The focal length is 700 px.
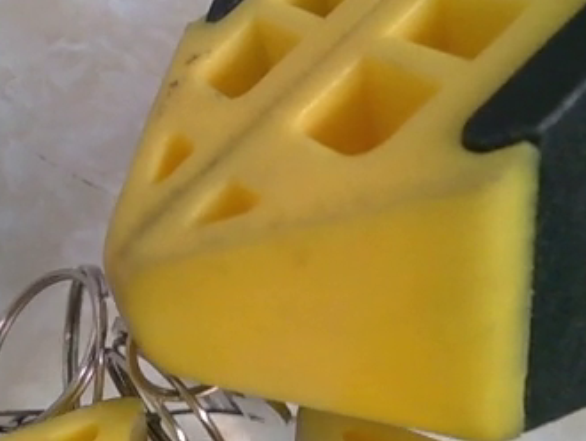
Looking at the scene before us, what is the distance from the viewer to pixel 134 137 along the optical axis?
34.0cm

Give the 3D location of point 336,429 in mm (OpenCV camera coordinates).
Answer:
(5, 24, 84)

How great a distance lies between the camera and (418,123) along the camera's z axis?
6.0 centimetres

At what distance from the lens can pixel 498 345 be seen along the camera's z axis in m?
0.064

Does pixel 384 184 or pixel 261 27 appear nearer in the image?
pixel 384 184

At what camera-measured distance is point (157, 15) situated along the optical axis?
0.403m

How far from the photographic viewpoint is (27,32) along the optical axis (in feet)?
1.168

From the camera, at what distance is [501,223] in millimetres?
56

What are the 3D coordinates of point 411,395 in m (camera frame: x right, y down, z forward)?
(0.011, 0.016, 0.069)

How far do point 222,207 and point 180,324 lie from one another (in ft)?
0.041

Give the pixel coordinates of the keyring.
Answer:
[96,342]

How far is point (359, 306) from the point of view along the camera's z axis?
6.3cm

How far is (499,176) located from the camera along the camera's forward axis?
0.054 meters

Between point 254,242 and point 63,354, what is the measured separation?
221mm

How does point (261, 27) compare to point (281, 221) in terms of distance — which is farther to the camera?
point (261, 27)

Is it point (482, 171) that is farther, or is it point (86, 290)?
point (86, 290)

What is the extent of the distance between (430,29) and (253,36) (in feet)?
0.071
